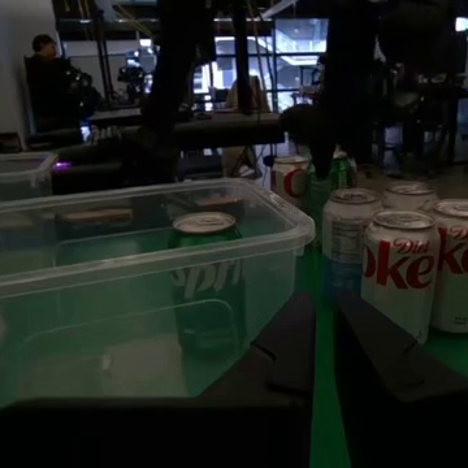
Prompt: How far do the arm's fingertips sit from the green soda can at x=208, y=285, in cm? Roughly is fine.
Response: 16 cm.

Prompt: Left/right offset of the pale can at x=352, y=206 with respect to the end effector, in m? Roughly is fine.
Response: 0.07 m to the right.

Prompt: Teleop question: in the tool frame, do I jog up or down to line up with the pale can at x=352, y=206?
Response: Down.

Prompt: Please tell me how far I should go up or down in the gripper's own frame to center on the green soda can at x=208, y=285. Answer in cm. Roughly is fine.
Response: 7 cm down.

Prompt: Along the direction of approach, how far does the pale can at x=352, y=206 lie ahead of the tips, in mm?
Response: 309 mm.

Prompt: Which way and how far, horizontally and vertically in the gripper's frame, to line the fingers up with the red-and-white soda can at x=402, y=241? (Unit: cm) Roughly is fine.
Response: 9 cm to the right / 7 cm down.

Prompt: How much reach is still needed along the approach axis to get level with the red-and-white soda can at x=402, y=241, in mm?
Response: 224 mm.

